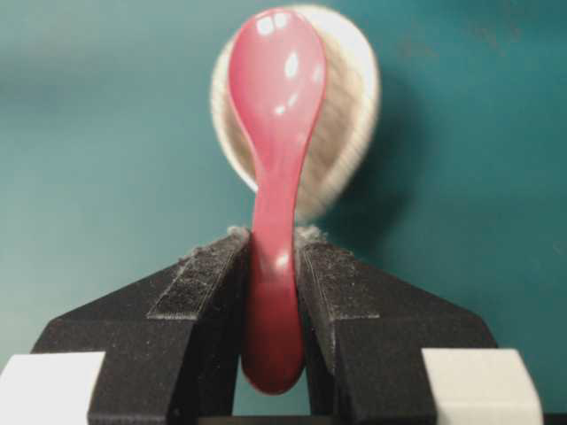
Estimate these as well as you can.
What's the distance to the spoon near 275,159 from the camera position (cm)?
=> 16.7 cm
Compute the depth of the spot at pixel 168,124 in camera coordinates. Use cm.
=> 26.5 cm
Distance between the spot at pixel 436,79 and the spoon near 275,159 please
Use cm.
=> 11.0 cm
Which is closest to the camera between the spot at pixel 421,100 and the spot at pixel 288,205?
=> The spot at pixel 288,205
